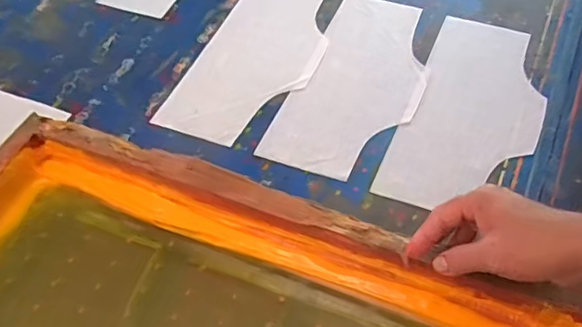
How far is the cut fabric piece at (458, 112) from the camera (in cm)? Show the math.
Edge pixels: (509, 29), (428, 209)
Real size ≈ 25.4 cm
Size in the image = √((509 - 428)² + (209 - 29)²) = 197 px
Focal length ≈ 530 px
Depth = focal length × real size / size in the image = 530 × 25.4 / 197 = 68.3 cm
